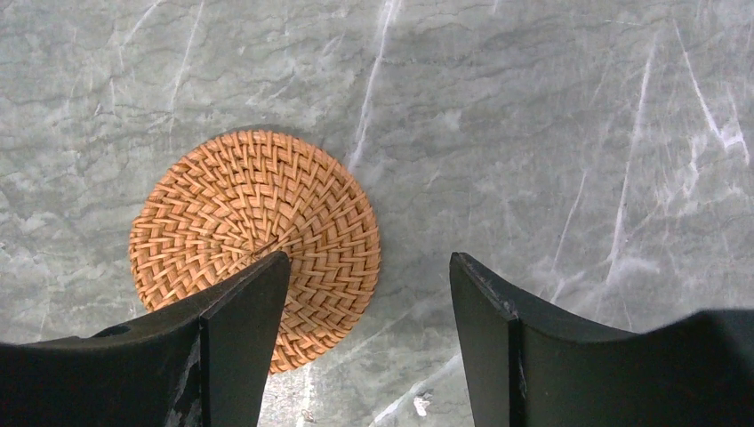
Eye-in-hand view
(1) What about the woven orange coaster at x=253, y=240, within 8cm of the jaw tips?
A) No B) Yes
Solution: B
